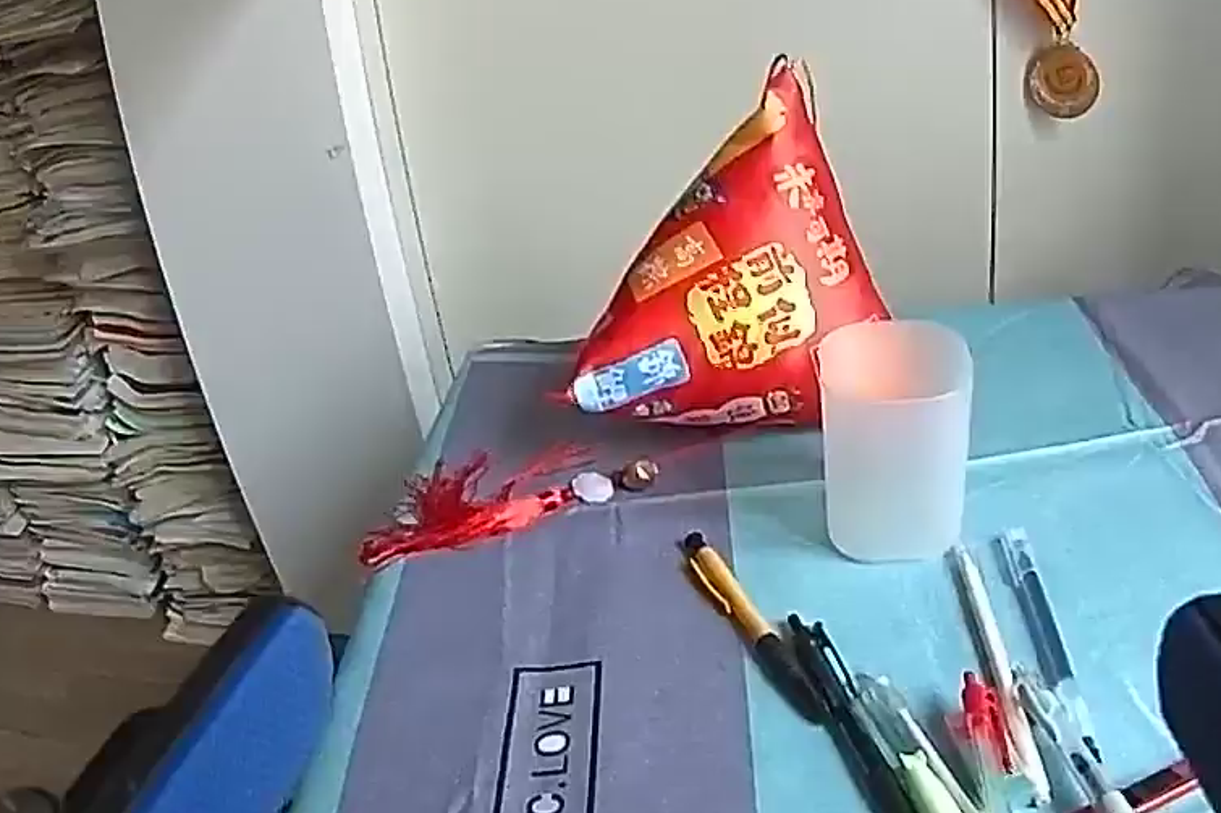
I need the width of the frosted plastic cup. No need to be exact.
Around 6 centimeters across.

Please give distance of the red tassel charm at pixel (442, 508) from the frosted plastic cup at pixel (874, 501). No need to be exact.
It's about 23 centimeters.

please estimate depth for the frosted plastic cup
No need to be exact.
About 44 centimeters.

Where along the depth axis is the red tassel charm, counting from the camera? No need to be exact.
The red tassel charm sits about 51 centimeters away.

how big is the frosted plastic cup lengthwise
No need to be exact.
Probably 11 centimeters.

